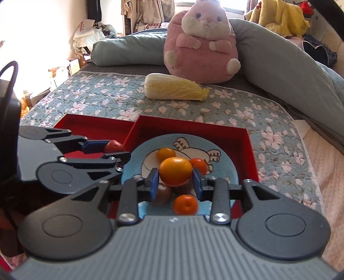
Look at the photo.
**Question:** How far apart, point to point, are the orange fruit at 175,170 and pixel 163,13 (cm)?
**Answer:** 237.2

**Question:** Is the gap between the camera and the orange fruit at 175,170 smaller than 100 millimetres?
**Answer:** No

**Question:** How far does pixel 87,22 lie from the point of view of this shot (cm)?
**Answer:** 153.2

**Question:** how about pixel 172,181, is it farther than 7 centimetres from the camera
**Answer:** Yes

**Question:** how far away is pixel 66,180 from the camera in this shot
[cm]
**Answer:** 9.8

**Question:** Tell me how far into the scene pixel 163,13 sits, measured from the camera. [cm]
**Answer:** 178.3

